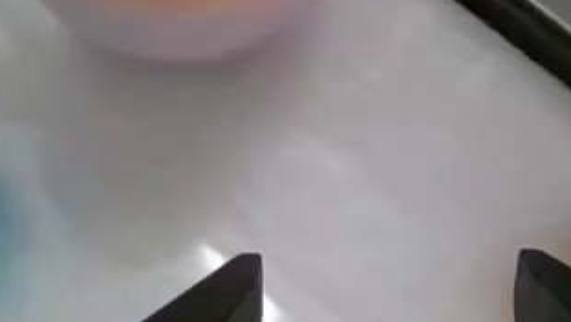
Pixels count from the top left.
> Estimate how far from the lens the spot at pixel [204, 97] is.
366 millimetres
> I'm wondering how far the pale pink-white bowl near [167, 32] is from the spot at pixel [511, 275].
233 millimetres
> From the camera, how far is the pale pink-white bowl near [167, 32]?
295 millimetres
